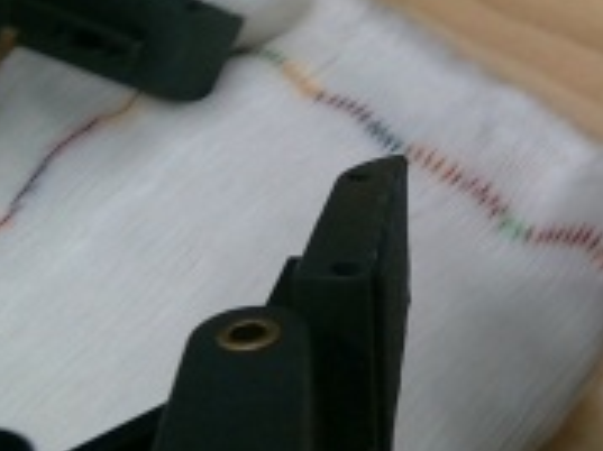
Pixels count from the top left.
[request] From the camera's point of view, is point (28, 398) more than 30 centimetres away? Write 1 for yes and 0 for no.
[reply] 0
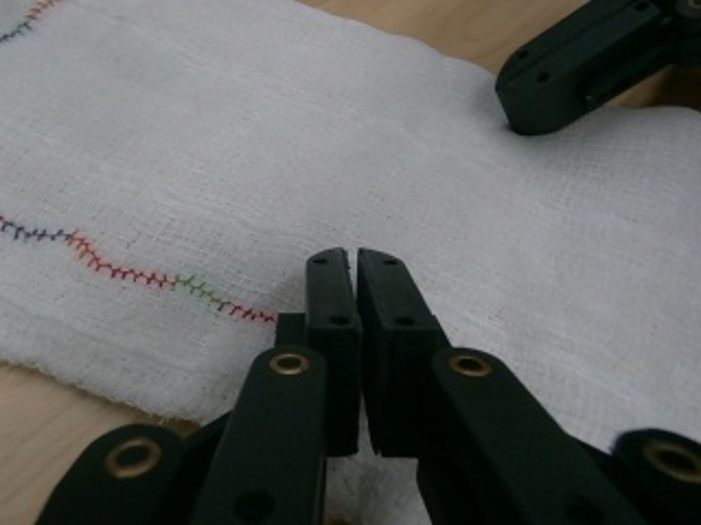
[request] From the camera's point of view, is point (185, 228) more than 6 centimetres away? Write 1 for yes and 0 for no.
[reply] 1
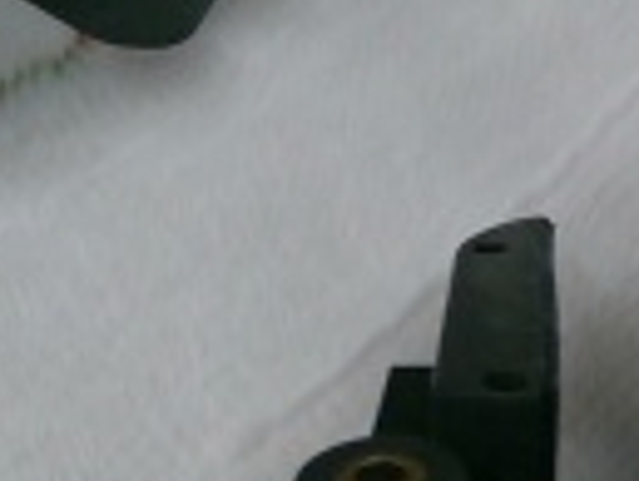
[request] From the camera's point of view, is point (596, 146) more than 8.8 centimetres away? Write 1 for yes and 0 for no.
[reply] 1
